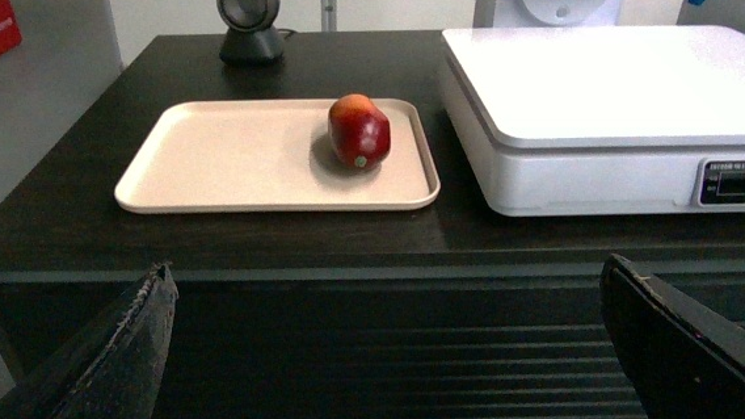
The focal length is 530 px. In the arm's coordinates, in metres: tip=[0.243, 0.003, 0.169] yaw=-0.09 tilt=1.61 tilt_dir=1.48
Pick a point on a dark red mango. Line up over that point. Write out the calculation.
Dark red mango: at (360, 130)
Where the gripper would land: below the picture
Offset right in the picture ≈ 0.013 m
Offset up in the picture ≈ 0.374 m
Picture right, in the arm's axes = (cos(yaw), sin(yaw)) = (cos(-0.09), sin(-0.09)) = (0.996, -0.090)
Picture up, in the arm's axes = (-sin(yaw), cos(yaw)) = (0.090, 0.996)
Move = offset right × picture right + offset up × picture up = 0.013 × (0.996, -0.090) + 0.374 × (0.090, 0.996) = (0.047, 0.371) m
Goal = tip + move = (0.243, 0.003) + (0.047, 0.371) = (0.290, 0.374) m
Distance to move = √(0.047² + 0.371²) = 0.374 m
Lined up to begin with (within 0.02 m)? 0.374 ≥ 0.02, so no
